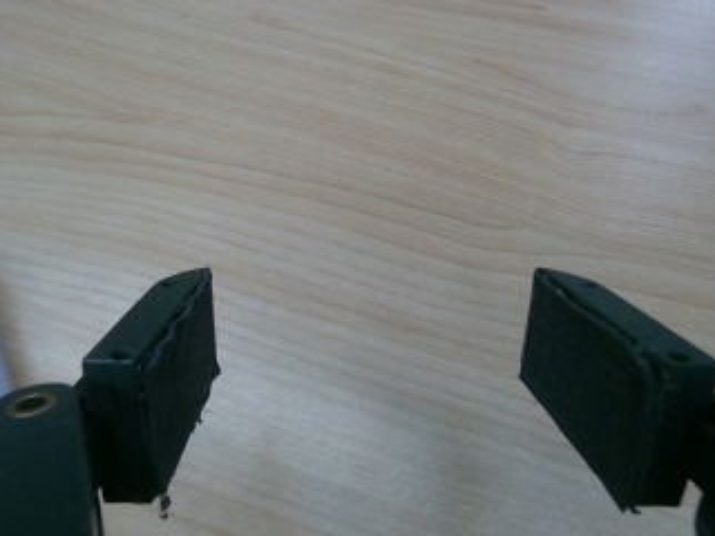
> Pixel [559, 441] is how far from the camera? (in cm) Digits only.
13.3
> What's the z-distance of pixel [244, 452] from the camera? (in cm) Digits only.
12.8
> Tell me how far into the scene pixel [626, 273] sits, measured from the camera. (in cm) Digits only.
16.4
